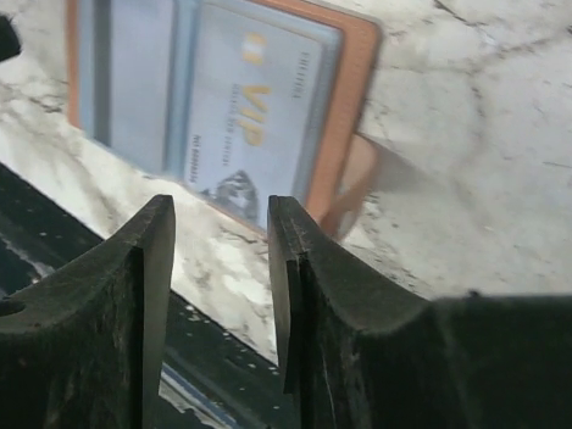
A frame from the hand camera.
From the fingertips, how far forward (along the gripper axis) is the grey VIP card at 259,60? The grey VIP card at 259,60 is 69 mm ahead.
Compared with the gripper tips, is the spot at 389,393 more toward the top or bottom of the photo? The spot at 389,393 is closer to the bottom edge than the gripper tips.
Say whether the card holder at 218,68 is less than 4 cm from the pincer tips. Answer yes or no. no
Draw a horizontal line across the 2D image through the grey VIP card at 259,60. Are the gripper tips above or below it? In the 2D image, the gripper tips are below the grey VIP card at 259,60.
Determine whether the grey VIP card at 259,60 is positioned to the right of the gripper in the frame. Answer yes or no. yes
